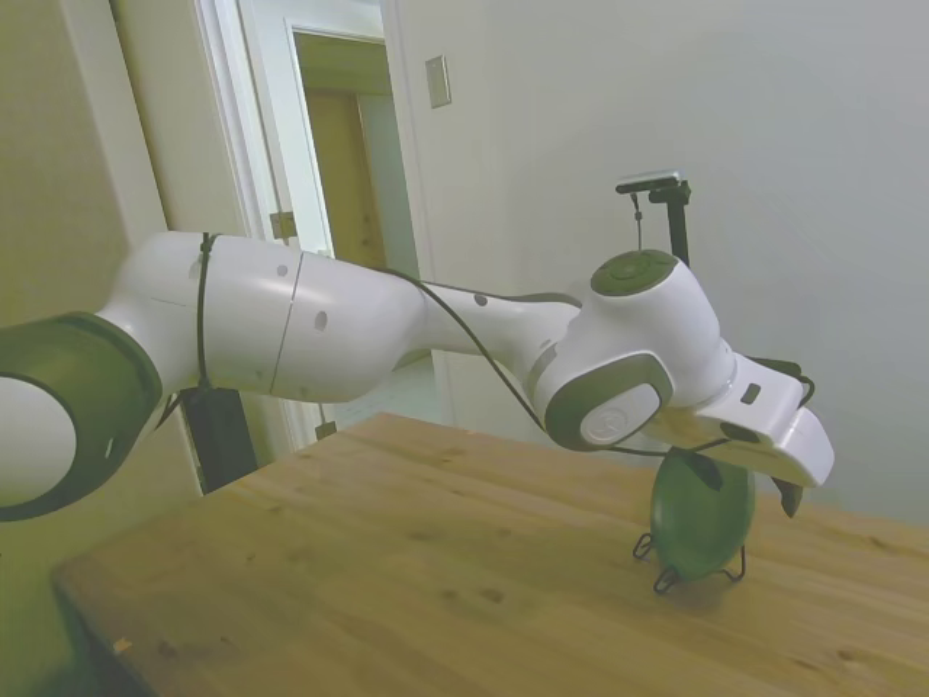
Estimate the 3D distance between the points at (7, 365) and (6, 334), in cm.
2.6
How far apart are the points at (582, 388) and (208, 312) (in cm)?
27.8
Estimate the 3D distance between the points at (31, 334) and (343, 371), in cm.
17.3
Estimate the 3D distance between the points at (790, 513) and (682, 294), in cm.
30.3
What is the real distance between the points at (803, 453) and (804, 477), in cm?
2.8
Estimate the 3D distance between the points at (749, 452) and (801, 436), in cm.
5.7
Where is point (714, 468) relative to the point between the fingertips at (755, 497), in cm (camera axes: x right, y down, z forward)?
-3.7, -2.8, 1.9
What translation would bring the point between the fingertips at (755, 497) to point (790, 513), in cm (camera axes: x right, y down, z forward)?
1.0, 0.3, -5.1
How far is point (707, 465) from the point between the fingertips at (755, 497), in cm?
6.1
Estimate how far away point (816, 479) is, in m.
0.49
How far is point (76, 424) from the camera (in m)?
0.30
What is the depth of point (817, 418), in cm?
48.8
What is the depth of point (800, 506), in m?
0.59
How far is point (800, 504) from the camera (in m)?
0.59
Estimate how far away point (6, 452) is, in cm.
28.3
